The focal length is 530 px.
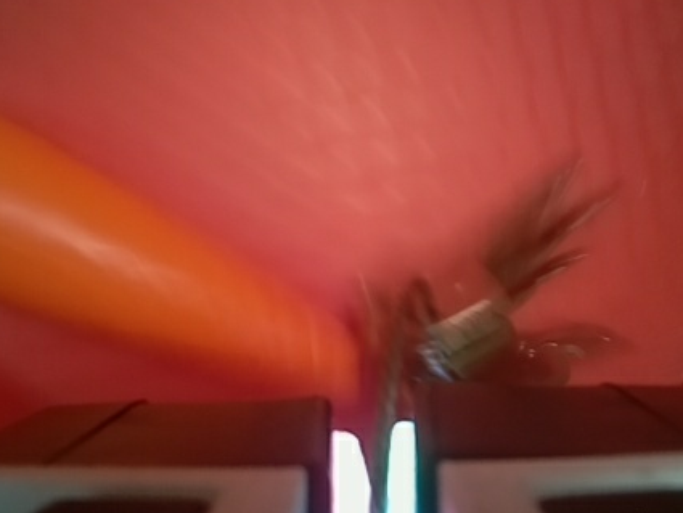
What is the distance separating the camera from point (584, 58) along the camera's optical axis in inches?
4.81

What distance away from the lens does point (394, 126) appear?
4.61 inches

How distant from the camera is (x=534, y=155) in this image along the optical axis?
122 mm

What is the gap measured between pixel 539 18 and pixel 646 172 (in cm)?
4.6

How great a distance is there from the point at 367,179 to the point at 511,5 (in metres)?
0.053

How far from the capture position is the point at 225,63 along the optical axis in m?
0.110

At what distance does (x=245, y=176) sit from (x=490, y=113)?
0.189ft

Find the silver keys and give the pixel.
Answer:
(482, 325)

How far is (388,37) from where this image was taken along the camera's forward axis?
11.6 cm

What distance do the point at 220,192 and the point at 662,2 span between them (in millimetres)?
117

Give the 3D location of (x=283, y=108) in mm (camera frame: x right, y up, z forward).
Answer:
(-12, 32, 113)

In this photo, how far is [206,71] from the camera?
0.357ft

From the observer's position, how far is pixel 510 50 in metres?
0.120

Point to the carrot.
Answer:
(74, 243)

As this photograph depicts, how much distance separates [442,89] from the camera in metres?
0.118

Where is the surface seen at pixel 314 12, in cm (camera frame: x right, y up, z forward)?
(-0.6, 5.3, 11.3)
